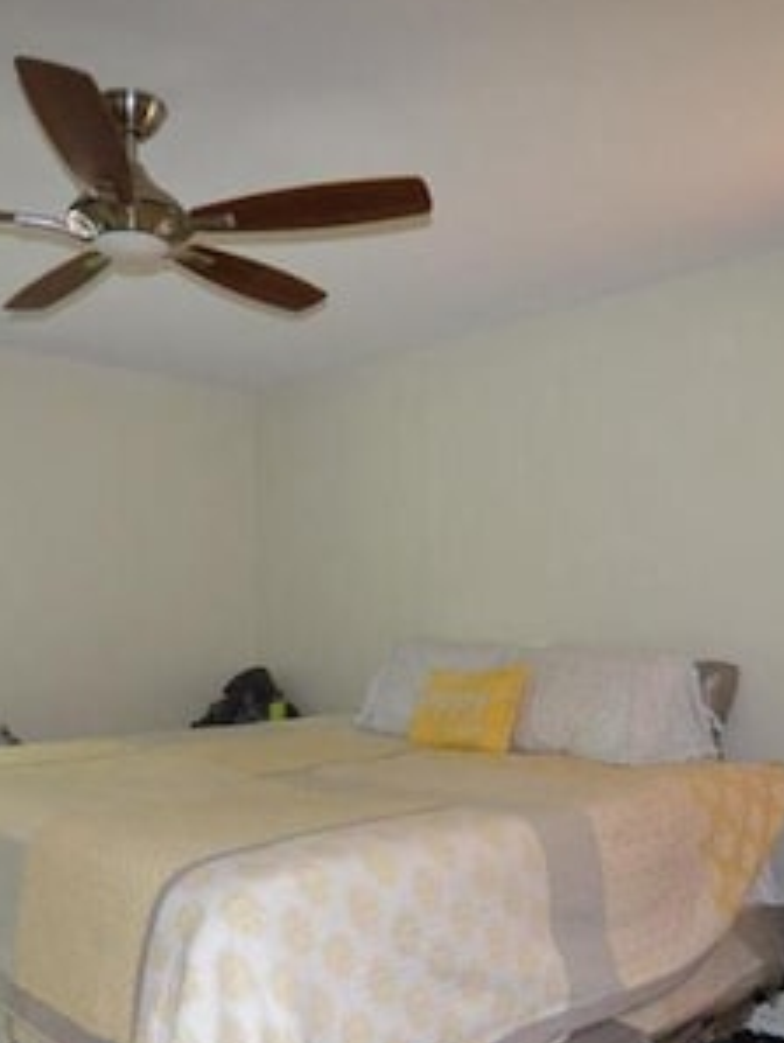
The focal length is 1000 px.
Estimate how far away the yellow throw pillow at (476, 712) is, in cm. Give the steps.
Edge pixels: (413, 707), (523, 707)
Real span ≈ 35.1 cm
Span in the image = 523 − 413 = 110 px
Depth = focal length × real span / span in the image = 1000 × 35.1 / 110 = 319.1 cm
